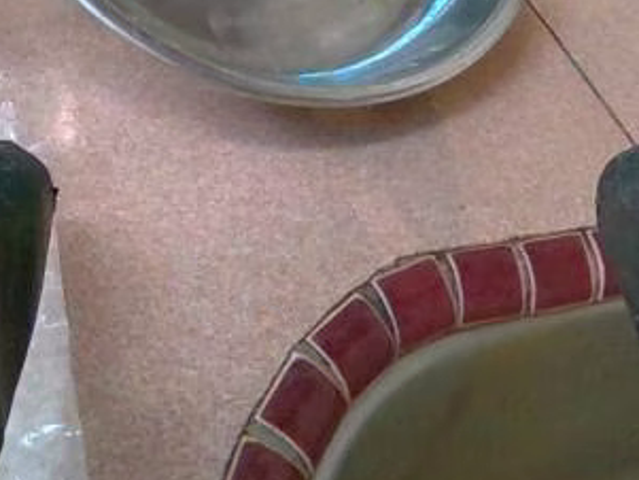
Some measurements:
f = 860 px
The spot at column 385, row 7 and the spot at column 364, row 459: which is further from the camera?
the spot at column 385, row 7

What is the distance between the camera and the spot at column 302, row 162? (in centimetres) Roughly is fine.
22 centimetres

Who's farther from the camera here, the spot at column 304, row 241 or the spot at column 37, row 213?
the spot at column 304, row 241

Work out how far the spot at column 117, row 313 is from the camera's viewpoint. (in centimetres) Roughly is fine.
18 centimetres

So how far away from us is the spot at column 351, row 270 in this picture? (in centimetres) Roughly is fine.
20 centimetres

